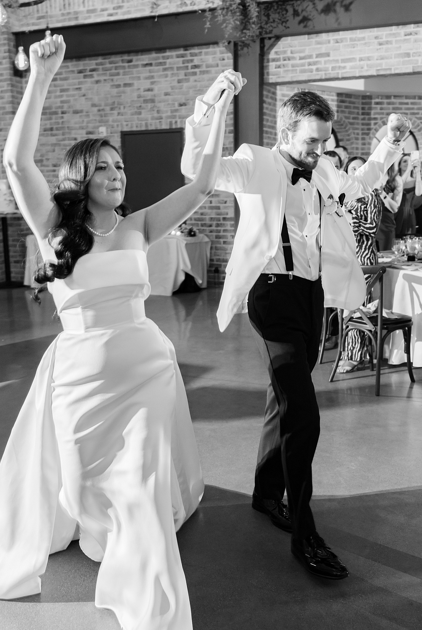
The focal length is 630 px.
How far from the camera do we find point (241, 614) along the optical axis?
215 cm

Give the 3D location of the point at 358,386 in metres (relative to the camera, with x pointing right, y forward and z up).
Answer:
(1.11, 4.72, -0.54)

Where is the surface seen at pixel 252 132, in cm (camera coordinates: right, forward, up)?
(60, 905, 265)

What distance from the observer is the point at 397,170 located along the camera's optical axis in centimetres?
690

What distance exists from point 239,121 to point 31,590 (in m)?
7.90

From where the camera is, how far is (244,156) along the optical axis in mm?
2446

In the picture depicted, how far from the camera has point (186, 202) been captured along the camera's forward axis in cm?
207

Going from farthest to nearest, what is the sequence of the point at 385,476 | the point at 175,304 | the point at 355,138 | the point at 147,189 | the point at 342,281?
the point at 355,138, the point at 147,189, the point at 175,304, the point at 385,476, the point at 342,281

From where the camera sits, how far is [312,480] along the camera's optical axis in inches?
121

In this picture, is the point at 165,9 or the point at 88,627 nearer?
the point at 88,627

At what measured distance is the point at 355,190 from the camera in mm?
2898

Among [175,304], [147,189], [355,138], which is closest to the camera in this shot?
[175,304]

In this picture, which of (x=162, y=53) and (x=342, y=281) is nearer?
(x=342, y=281)

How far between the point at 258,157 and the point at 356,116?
11.1 meters

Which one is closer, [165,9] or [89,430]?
[89,430]

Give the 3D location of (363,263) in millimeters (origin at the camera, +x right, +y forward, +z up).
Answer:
(1187, 4854, 397)

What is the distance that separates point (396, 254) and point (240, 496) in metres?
3.27

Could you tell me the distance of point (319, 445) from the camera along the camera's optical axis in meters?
3.62

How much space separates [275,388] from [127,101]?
8622mm

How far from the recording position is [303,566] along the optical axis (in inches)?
94.5

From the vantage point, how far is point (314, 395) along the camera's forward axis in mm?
2366

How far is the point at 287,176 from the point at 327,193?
21 centimetres

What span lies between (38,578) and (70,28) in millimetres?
9596
